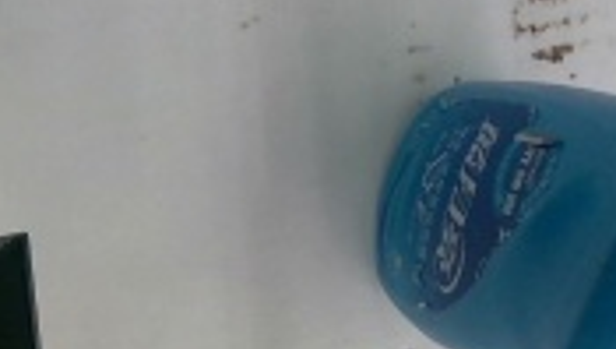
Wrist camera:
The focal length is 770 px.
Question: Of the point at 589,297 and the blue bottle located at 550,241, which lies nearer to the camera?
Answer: The point at 589,297

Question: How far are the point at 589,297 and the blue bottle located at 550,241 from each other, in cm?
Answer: About 2.8cm

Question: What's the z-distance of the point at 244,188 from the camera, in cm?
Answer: About 29.3cm

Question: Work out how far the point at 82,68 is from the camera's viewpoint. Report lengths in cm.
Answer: About 27.9cm

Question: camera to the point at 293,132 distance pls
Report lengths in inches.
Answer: About 11.6in

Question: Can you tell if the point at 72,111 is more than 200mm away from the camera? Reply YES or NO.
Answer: YES

